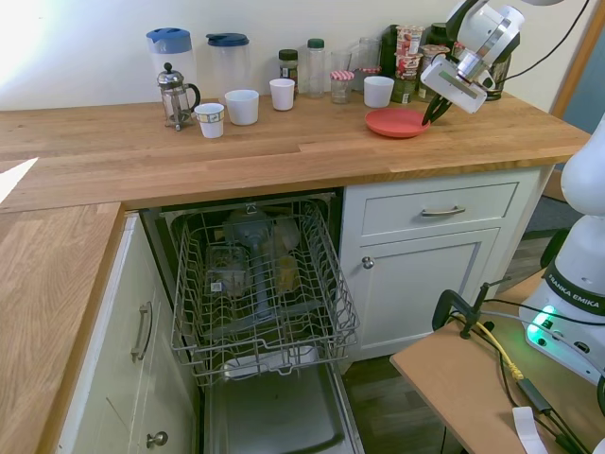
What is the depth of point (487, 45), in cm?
88.3
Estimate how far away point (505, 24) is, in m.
0.86
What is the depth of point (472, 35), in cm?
88.4
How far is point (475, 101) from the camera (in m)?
1.06
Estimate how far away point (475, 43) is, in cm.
89.4
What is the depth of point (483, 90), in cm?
103.5
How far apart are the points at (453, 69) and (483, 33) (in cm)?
14.3
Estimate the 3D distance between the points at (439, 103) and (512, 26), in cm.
25.7
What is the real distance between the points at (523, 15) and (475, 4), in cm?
18.7
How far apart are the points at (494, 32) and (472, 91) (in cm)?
20.0
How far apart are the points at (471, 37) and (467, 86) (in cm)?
17.5
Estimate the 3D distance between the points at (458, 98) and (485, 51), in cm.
17.5
